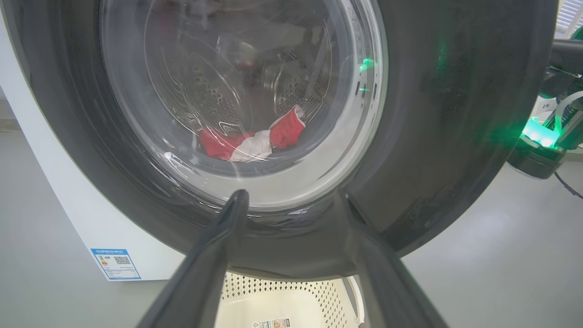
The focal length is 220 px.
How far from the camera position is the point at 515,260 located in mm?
696

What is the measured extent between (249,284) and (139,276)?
24.9cm

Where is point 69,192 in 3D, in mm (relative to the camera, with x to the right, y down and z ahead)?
(-358, 25, 337)

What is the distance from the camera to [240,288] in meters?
0.497

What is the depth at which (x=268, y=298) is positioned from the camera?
20.27 inches

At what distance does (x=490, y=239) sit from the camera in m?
0.766

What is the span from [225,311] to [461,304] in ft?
1.944

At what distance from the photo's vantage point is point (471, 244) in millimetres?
738

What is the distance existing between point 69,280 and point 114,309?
154 millimetres

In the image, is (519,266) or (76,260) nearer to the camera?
(76,260)

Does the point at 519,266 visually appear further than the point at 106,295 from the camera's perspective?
Yes

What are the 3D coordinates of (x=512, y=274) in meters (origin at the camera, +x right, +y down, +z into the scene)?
(0.676, 0.303, 0.649)

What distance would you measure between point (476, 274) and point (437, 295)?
0.584 ft

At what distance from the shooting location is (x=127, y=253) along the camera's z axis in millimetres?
433

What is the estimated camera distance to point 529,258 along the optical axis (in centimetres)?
70.9

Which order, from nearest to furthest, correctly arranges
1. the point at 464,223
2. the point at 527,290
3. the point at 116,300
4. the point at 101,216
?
the point at 101,216 < the point at 116,300 < the point at 527,290 < the point at 464,223

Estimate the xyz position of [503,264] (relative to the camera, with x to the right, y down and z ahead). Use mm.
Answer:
(673, 282, 679)

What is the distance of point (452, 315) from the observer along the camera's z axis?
0.531m

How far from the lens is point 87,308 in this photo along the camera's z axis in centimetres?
45.5

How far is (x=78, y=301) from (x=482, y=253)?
1133mm

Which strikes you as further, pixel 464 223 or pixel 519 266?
pixel 464 223

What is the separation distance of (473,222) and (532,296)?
29.3cm

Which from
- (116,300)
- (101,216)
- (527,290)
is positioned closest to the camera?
(101,216)
